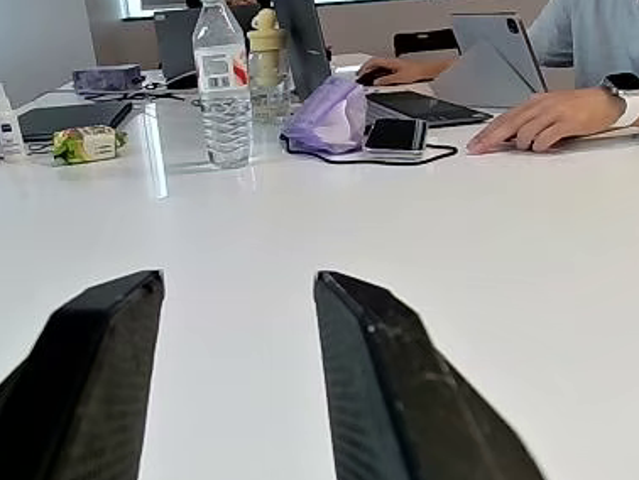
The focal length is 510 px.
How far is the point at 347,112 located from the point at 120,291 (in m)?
0.646

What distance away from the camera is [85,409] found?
0.057 m

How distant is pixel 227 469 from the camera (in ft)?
0.719

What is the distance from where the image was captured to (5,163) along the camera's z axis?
0.688 metres

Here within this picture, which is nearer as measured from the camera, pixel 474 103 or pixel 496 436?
pixel 496 436

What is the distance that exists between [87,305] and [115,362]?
0.012 m

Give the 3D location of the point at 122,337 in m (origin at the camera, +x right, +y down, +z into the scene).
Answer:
(-0.029, 0.014, 0.071)

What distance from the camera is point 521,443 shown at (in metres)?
0.063

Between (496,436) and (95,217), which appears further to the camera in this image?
(95,217)

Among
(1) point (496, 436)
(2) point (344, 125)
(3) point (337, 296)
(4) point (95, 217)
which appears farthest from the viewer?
(2) point (344, 125)

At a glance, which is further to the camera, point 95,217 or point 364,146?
point 364,146

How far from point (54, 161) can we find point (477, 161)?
1.829 ft

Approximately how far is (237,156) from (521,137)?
34.1cm

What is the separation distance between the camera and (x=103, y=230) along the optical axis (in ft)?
1.529

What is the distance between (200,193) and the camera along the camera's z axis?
22.10 inches

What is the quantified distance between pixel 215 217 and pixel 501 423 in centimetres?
44.9

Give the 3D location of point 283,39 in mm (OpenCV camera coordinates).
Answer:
(-66, -348, 908)

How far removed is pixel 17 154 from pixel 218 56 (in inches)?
14.26

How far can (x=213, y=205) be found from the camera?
0.525 meters

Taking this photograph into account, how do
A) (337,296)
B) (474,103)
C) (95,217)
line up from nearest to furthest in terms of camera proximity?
(337,296)
(95,217)
(474,103)

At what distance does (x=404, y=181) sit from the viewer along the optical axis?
0.573 m

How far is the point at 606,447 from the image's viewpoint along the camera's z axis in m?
0.234

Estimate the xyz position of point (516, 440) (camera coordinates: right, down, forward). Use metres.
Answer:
(0.023, 0.024, 0.063)
